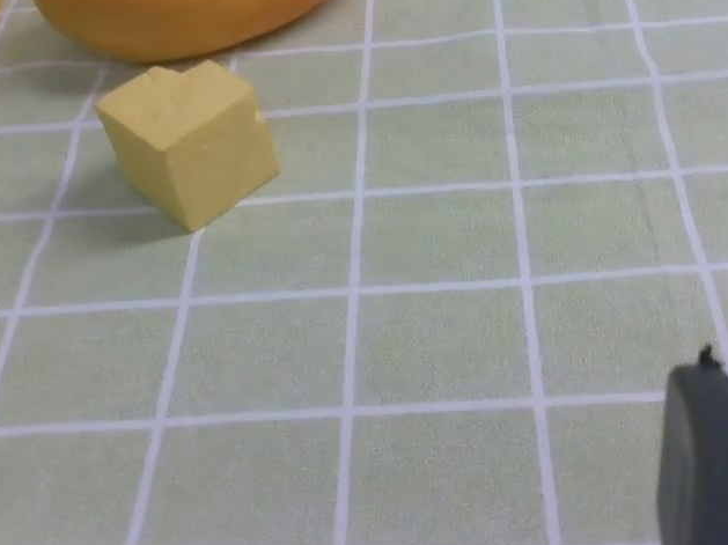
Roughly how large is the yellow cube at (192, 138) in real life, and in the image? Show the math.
True size ~ 4.9 cm
Edges: (152, 68), (231, 206)
Size in pixels = sqrt((231 - 152)**2 + (206 - 68)**2) = 159 px
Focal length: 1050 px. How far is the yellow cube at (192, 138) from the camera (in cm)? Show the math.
Depth = focal length * true size / size in pixels = 1050 * 4.9 / 159 = 32.4 cm
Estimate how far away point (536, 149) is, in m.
0.333
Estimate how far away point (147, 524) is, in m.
0.251
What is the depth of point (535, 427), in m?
0.260
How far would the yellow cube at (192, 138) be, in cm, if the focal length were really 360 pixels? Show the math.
Depth = focal length * true size / size in pixels = 360 * 4.9 / 159 = 11.1 cm
